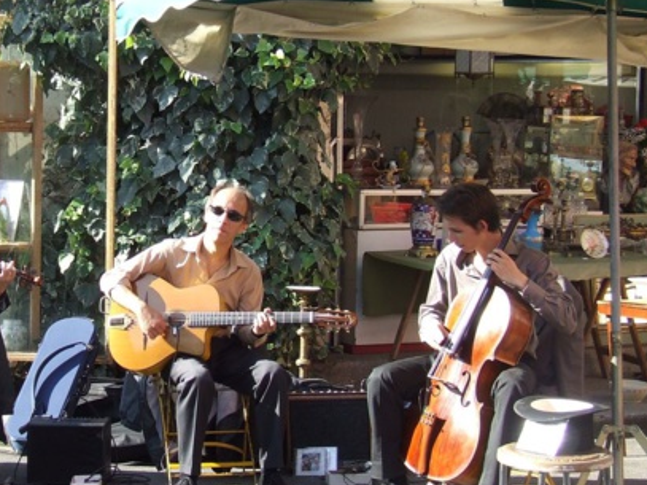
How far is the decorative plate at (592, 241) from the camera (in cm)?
770.7
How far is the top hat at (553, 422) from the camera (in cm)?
465.2
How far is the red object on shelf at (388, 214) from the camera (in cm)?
828.1
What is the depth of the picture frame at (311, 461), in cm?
610.2
